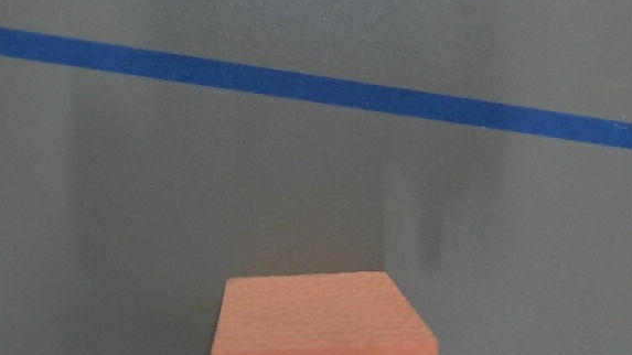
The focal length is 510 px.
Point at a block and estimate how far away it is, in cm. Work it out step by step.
Location: (314, 336)
Edge pixels: (215, 336), (434, 336)
Span in the image = 434 - 215 = 219 px
Physical span: about 6.1 cm
Depth = focal length * physical span / span in the image = 510 * 6.1 / 219 = 14.2 cm
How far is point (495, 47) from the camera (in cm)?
19.5
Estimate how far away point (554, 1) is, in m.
0.20
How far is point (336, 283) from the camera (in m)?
0.18
